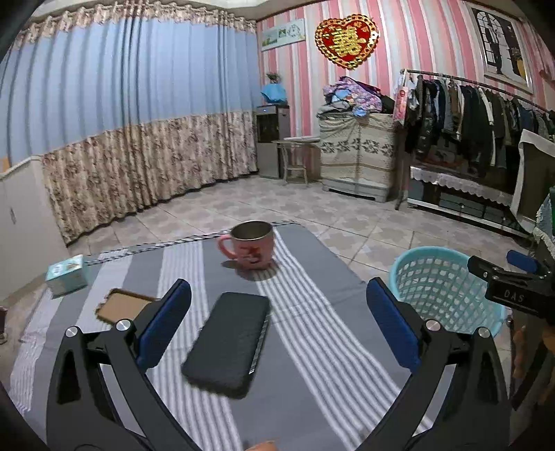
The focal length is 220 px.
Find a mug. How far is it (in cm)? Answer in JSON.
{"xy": [250, 248], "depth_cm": 34.6}
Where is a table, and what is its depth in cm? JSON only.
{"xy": [312, 312], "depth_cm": 28.0}
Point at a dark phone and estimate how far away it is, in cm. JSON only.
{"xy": [229, 342], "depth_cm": 22.3}
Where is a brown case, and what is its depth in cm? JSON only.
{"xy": [121, 307], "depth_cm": 27.1}
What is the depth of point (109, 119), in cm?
146.8
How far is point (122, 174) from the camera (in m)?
1.759
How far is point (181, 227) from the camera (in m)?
1.670
